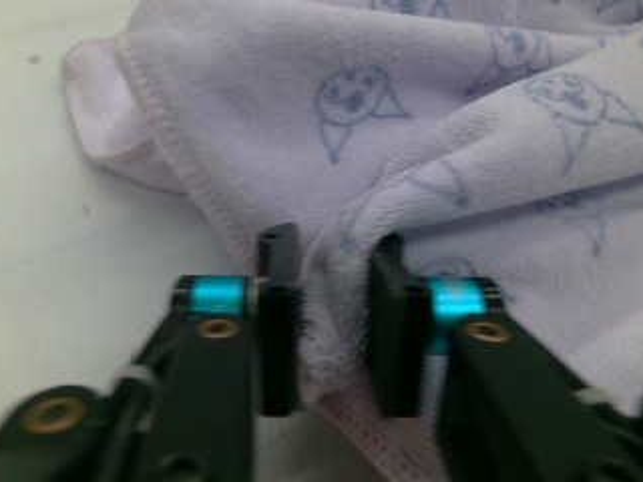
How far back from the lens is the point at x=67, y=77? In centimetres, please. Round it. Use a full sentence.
Looking through the camera, the point at x=67, y=77 is about 17 cm away.
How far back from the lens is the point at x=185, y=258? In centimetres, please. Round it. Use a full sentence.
Looking through the camera, the point at x=185, y=258 is about 13 cm away.
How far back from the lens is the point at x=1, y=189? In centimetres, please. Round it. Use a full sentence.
Looking through the camera, the point at x=1, y=189 is about 14 cm away.
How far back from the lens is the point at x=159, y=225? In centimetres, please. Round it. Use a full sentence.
Looking through the camera, the point at x=159, y=225 is about 14 cm away.
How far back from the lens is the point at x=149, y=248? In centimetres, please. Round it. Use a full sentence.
Looking through the camera, the point at x=149, y=248 is about 13 cm away.
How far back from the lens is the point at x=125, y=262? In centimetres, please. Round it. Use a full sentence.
Looking through the camera, the point at x=125, y=262 is about 13 cm away.
